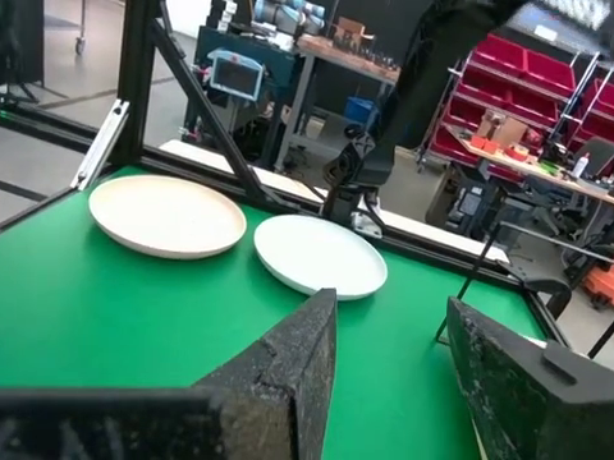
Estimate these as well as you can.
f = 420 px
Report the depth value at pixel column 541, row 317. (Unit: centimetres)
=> 62.4 centimetres
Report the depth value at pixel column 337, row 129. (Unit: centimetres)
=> 324.2 centimetres
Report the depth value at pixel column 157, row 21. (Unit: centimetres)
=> 58.3 centimetres
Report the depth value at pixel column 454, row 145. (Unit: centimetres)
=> 349.1 centimetres
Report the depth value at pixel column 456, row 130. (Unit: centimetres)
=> 315.5 centimetres
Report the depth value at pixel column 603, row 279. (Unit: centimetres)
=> 257.7 centimetres
